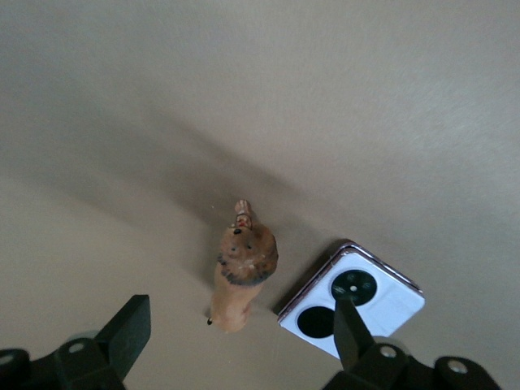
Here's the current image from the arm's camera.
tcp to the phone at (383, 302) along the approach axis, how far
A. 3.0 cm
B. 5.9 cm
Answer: B.
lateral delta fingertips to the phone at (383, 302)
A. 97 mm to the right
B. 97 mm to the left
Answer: A.
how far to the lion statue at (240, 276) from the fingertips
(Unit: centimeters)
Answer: 2.5 cm.
